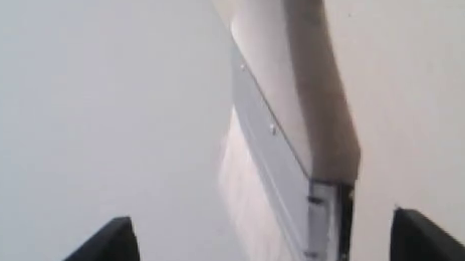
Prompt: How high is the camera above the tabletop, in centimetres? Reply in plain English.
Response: The camera is at 27.4 cm.

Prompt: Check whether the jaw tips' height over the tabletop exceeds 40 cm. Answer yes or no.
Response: no

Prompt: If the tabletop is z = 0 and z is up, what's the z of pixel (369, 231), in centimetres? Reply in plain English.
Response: Its height is 0.0 cm.

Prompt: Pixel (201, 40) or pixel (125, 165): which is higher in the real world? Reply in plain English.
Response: Pixel (125, 165) is higher.

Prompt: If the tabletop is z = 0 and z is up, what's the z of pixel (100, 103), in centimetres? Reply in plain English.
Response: Its height is 18.9 cm.

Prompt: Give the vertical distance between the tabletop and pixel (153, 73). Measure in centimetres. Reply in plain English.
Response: It's 11.6 cm up.

